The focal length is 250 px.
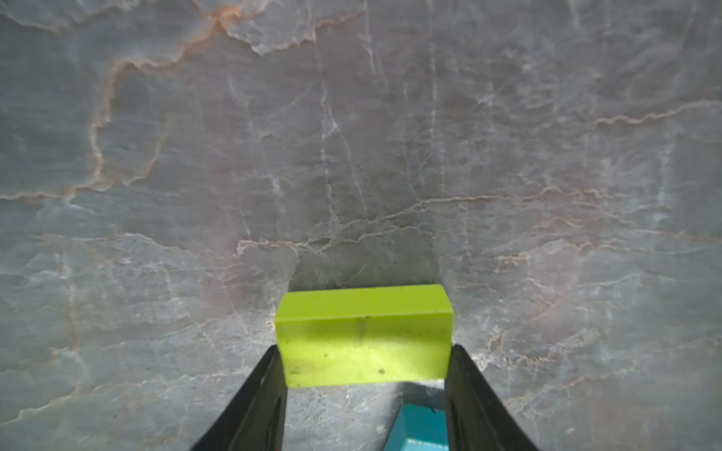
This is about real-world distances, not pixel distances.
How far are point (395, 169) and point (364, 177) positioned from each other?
11 millimetres

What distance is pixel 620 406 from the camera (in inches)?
4.65

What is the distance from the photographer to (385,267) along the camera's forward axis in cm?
9.6

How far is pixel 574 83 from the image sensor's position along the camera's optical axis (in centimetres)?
7.8

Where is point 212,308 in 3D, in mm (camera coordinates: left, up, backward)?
(60, -33, -100)

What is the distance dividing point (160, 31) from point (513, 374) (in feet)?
0.575

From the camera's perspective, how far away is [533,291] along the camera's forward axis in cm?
10.0

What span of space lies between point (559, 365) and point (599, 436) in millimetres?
52

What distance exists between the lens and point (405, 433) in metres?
0.105

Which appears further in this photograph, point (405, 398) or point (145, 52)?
point (405, 398)

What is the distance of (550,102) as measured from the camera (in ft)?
0.262

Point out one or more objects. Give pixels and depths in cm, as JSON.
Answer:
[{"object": "lime block", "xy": [363, 313], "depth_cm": 8.5}]

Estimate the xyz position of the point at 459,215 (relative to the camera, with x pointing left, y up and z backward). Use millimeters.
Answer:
(-34, 1, -90)

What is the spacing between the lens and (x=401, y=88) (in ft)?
0.256

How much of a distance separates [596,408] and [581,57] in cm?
14.3

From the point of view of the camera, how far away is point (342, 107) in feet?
0.261

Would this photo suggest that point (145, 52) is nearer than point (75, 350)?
Yes

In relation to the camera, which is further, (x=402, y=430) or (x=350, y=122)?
(x=402, y=430)
